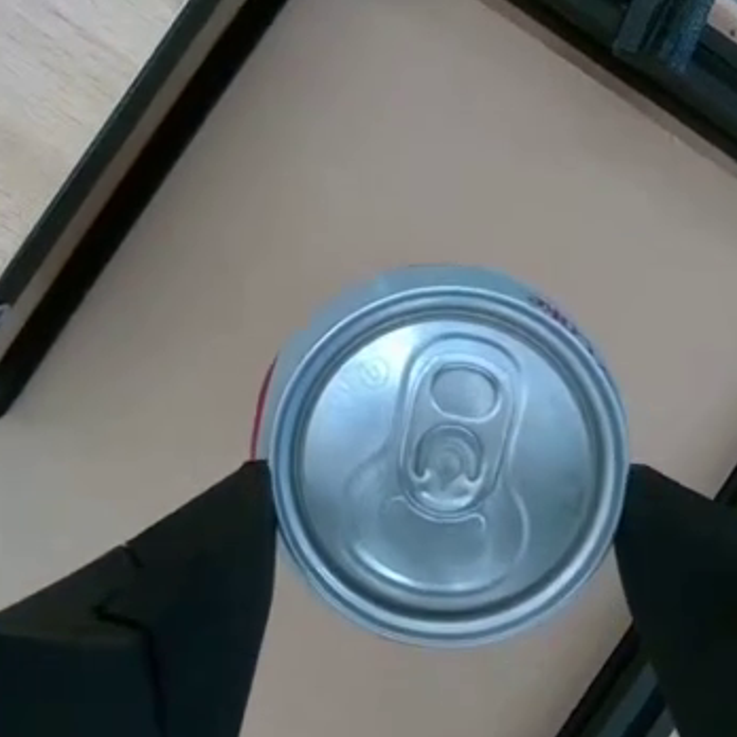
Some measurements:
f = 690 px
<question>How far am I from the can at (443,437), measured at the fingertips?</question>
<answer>roughly 1.1 cm</answer>
